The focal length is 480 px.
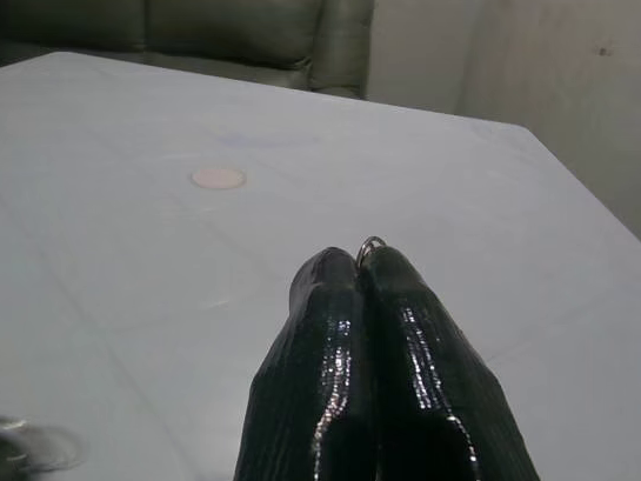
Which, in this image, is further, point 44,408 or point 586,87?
point 586,87

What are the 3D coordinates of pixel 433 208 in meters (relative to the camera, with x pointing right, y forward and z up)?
(0.099, 0.426, 0.028)

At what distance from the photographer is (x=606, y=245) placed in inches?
15.97

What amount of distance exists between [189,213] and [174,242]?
0.045m

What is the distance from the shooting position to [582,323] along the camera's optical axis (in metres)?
0.301

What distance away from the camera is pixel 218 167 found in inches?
17.58

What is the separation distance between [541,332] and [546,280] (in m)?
0.067

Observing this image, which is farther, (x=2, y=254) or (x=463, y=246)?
(x=463, y=246)

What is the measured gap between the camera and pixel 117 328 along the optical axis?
247mm

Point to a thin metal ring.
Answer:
(371, 245)

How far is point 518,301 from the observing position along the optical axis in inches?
12.38

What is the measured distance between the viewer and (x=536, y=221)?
1.411 ft

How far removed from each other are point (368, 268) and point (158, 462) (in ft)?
0.480

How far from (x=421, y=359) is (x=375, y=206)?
0.353 meters

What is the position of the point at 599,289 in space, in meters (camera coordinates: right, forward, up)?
(0.196, 0.340, -0.035)

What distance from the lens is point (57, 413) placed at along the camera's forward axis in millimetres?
198

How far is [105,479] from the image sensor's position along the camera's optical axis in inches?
6.94

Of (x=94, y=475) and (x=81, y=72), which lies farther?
(x=81, y=72)
